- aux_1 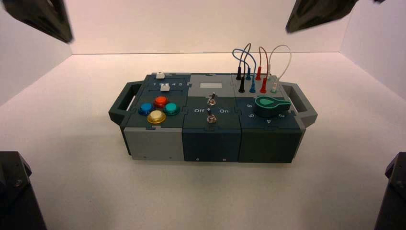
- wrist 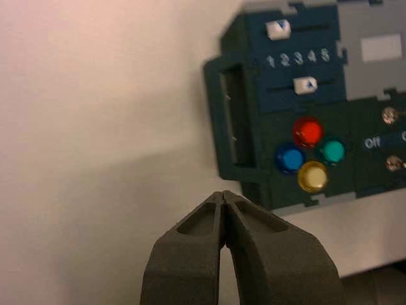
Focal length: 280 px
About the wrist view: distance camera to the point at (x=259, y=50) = 27 cm.
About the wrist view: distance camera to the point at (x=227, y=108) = 27 cm.
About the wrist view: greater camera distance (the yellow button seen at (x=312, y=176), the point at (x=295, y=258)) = The yellow button seen at (x=312, y=176).
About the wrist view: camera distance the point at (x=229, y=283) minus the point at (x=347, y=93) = 9 cm.
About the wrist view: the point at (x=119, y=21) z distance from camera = 32 cm.
